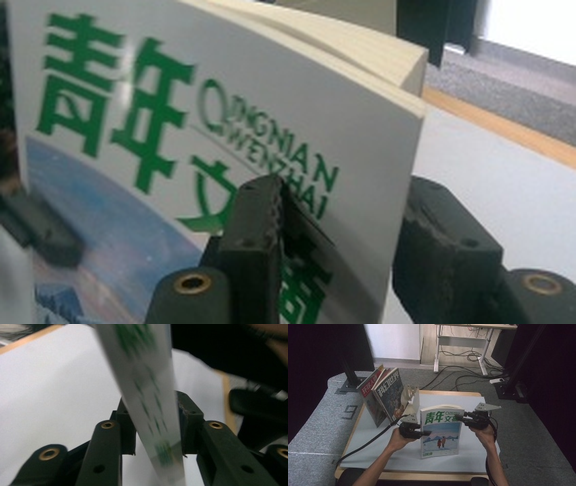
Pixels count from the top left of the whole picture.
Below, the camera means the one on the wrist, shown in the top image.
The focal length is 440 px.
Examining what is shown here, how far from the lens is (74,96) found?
0.164m

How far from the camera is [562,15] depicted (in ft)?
5.229

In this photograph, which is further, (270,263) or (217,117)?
(217,117)

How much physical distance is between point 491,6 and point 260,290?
79.90 inches

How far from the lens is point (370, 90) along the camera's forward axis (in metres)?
0.081

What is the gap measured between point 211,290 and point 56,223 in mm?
154

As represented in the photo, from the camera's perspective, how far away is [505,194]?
0.382 metres

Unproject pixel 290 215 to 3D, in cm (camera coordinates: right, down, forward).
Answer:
(0.1, 1.2, 10.0)

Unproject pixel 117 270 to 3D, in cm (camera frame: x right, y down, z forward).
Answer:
(-6.7, 4.3, 17.4)

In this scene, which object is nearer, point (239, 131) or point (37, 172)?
point (239, 131)

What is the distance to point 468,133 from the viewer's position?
0.458 metres

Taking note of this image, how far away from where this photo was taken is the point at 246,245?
0.241 ft

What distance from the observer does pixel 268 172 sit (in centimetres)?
10.4

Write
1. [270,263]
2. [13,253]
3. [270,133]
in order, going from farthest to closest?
1. [13,253]
2. [270,133]
3. [270,263]

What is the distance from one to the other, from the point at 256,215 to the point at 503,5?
78.19 inches

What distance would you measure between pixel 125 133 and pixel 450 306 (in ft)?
0.387

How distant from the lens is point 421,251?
8.0 cm
